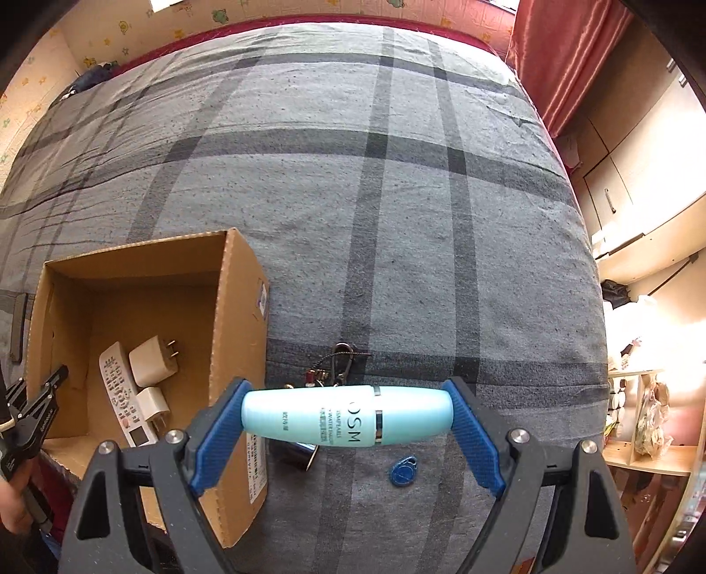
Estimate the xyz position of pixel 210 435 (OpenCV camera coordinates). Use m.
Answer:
(-0.045, 0.042, 0.074)

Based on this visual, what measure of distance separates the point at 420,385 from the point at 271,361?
0.488 feet

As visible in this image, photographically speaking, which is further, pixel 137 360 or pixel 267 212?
pixel 267 212

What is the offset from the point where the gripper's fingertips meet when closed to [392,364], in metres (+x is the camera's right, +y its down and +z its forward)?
(0.041, 0.020, 0.127)

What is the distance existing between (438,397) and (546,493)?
0.294 m

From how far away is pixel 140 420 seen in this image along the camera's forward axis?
0.699ft

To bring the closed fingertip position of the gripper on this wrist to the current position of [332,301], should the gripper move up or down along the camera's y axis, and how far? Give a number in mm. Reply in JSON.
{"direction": "up", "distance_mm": 41}

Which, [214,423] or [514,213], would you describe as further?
[514,213]

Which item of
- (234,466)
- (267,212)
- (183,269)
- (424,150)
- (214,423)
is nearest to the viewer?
(214,423)

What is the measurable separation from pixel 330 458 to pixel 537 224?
1.279ft

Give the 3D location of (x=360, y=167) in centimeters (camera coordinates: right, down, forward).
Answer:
(1.5, -17.9, 31.8)

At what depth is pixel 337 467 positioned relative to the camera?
0.229 meters

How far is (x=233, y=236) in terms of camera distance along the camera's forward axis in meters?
0.164

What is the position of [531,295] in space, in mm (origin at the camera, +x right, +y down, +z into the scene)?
(221, -13, 276)

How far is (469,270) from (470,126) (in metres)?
0.282

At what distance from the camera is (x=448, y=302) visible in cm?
27.3

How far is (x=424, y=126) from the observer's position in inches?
13.52

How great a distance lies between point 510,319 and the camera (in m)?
0.269

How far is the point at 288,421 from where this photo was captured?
9.8 cm

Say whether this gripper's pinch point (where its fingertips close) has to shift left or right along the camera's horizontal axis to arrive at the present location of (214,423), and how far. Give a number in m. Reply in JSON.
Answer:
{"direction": "left", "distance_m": 0.047}

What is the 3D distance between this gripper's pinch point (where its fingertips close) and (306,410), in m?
0.035

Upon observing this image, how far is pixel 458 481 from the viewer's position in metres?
0.222

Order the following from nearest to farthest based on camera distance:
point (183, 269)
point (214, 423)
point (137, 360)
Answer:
point (214, 423), point (183, 269), point (137, 360)

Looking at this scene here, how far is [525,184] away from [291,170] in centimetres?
34.4

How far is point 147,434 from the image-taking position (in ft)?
0.694

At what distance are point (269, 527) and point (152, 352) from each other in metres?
0.220
